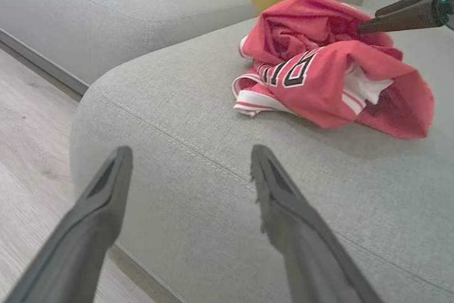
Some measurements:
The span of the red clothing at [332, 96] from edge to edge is 20 cm.
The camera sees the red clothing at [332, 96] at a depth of 30 cm.
